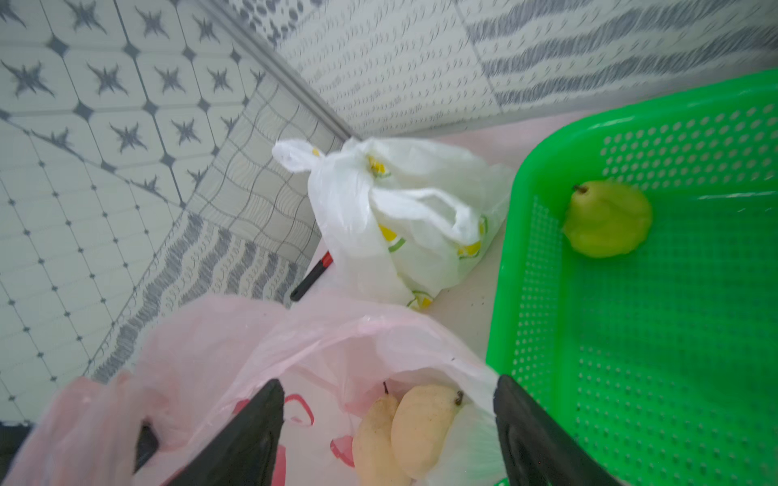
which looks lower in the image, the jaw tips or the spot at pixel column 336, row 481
the spot at pixel column 336, row 481
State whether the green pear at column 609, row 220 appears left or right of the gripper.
right
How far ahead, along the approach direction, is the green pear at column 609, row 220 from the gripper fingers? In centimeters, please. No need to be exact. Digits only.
15
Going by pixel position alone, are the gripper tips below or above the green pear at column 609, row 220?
below
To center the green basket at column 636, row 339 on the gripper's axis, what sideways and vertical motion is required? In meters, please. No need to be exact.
right 0.22, down 0.09
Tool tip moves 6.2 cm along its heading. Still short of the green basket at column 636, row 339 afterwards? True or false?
true
